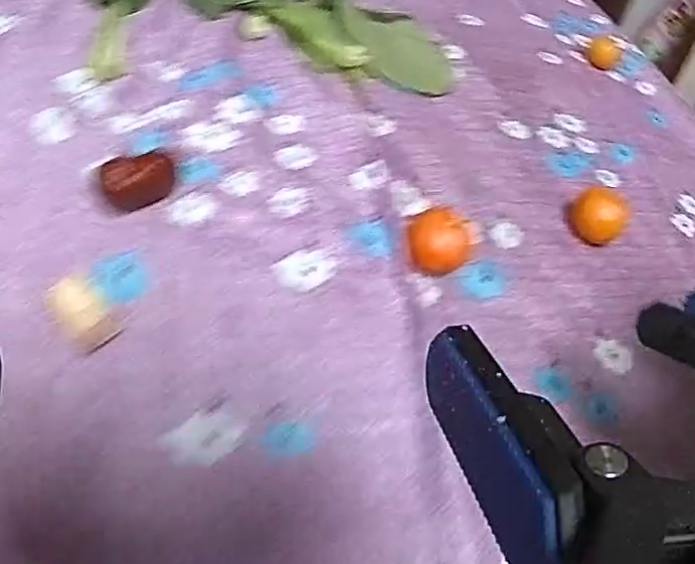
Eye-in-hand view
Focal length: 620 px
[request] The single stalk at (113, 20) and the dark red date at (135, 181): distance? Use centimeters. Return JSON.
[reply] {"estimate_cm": 17}
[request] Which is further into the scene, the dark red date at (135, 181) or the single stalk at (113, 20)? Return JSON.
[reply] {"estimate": "single stalk"}
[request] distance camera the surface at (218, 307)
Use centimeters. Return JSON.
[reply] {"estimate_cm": 27}
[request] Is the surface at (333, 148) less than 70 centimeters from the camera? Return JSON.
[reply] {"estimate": true}
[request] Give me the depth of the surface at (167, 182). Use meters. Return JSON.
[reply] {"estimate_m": 0.28}
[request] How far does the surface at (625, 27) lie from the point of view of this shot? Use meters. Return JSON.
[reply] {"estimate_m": 1.64}
